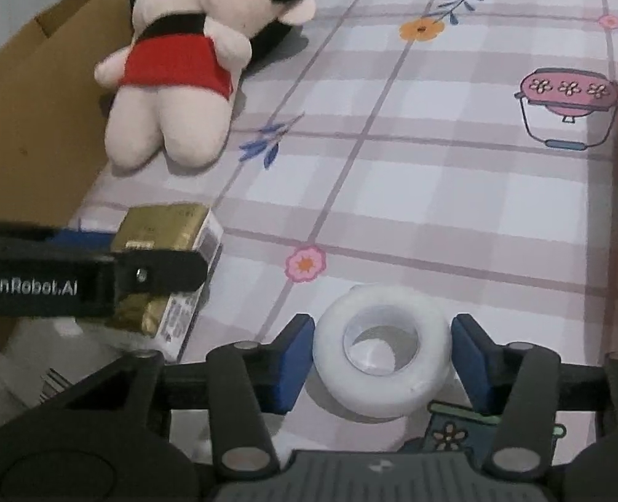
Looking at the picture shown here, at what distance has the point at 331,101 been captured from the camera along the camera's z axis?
0.964 ft

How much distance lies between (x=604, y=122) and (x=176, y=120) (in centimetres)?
25.7

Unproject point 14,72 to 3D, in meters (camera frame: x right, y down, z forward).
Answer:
(-0.226, -0.126, 0.273)

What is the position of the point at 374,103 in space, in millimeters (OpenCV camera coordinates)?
(39, -93, 277)

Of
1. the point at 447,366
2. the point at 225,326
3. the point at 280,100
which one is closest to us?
the point at 447,366

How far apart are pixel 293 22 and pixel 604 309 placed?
0.284 metres

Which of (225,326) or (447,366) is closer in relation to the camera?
(447,366)

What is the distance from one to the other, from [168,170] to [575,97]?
0.879ft

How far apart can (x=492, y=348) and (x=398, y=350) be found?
5.7cm

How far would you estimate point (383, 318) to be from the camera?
14.8 cm

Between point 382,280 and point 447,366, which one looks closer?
point 447,366

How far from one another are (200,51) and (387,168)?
150 millimetres

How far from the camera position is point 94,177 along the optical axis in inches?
14.05

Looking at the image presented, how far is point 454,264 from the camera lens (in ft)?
0.639

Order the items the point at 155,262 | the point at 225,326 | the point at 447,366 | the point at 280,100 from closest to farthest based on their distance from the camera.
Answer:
the point at 447,366 < the point at 155,262 < the point at 225,326 < the point at 280,100

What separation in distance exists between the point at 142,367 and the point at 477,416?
0.118 m

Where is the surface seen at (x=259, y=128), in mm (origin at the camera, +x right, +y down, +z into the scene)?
(-35, -81, 303)

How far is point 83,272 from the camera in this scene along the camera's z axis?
5.27 inches

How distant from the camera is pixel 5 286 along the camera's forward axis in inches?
4.32

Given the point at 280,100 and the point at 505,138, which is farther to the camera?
the point at 280,100

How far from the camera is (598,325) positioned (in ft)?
0.504

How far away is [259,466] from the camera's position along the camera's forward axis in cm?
6.1

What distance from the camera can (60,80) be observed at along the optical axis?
310mm
